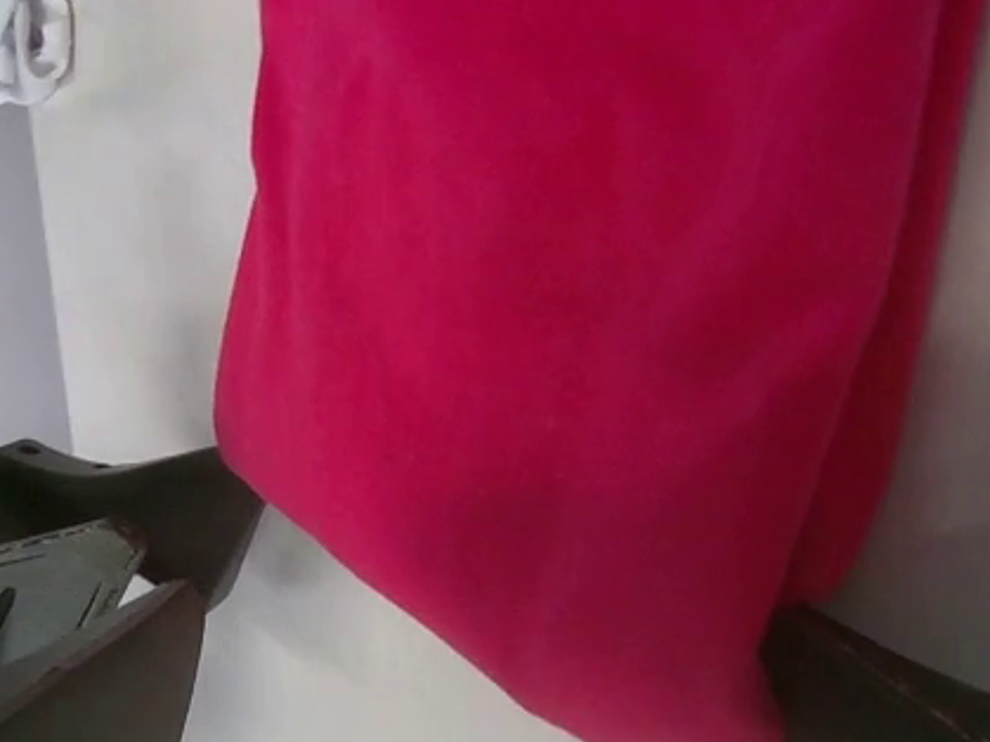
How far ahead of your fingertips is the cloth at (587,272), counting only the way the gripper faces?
3.7 centimetres
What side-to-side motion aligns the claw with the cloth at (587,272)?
Right 1.9 centimetres
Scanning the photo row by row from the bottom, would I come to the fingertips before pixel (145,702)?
No
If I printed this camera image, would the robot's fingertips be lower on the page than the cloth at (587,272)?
Yes
